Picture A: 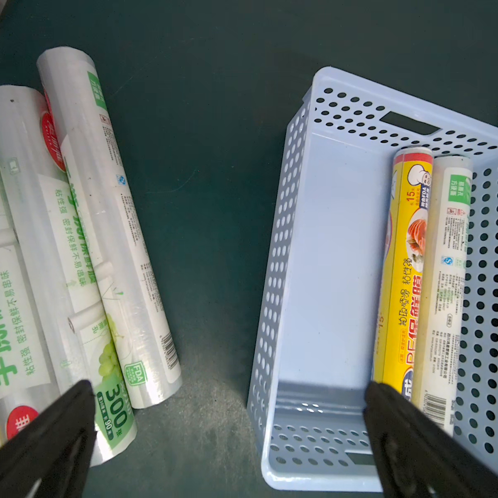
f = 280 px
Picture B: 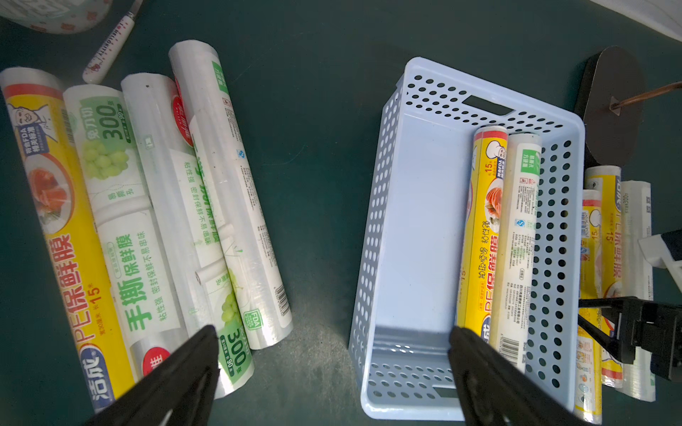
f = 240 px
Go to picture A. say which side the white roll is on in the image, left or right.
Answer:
left
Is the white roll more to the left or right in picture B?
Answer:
left
